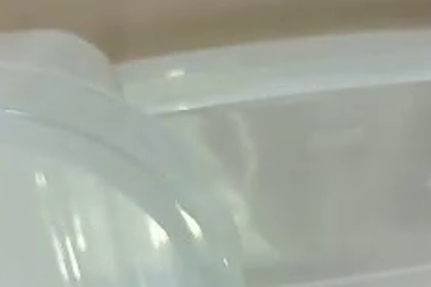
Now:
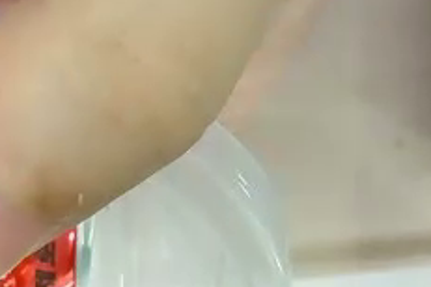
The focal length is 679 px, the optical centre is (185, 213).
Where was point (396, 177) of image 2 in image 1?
out of view
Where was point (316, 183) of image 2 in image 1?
out of view
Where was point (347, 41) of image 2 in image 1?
out of view
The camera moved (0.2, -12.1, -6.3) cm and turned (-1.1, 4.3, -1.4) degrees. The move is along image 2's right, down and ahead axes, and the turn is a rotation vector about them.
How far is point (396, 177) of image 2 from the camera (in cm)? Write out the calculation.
Same point in image 1: out of view, so can't triangulate
Depth: about 34.6 cm
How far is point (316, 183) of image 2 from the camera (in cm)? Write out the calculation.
Same point in image 1: out of view, so can't triangulate
Depth: about 34.1 cm
